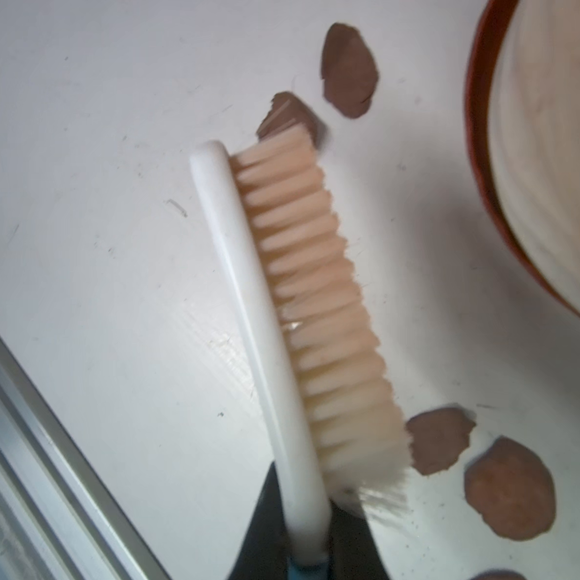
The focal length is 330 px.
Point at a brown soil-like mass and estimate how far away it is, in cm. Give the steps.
Pixel: (508, 480)
Edges: (485, 521), (543, 464)
Apparent size = sqrt((543 - 485)^2 + (521 - 464)^2) = 81 px
Actual size ≈ 3.9 cm
Depth = focal length * actual size / apparent size = 330 * 3.9 / 81 = 15.9 cm
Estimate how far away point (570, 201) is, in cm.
10.4
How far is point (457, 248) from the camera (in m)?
0.172
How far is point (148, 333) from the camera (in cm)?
21.2
